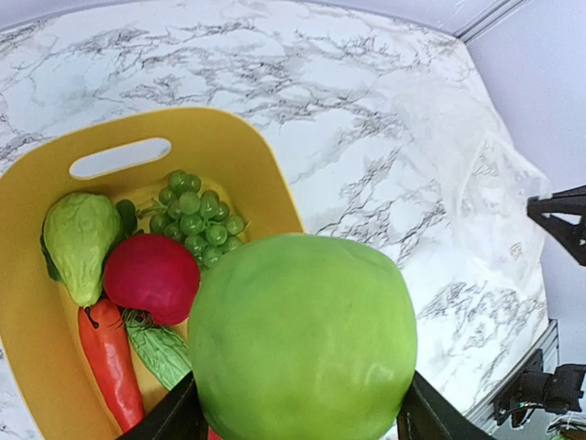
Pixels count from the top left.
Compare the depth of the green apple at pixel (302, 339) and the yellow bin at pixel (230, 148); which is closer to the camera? the green apple
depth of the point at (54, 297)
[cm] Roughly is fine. roughly 20 cm
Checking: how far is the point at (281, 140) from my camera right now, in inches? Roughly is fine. roughly 13 in
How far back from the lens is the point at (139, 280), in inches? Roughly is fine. roughly 8 in
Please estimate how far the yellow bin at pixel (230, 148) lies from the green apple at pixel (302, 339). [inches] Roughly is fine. roughly 8 in
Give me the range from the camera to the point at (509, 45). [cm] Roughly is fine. roughly 51 cm
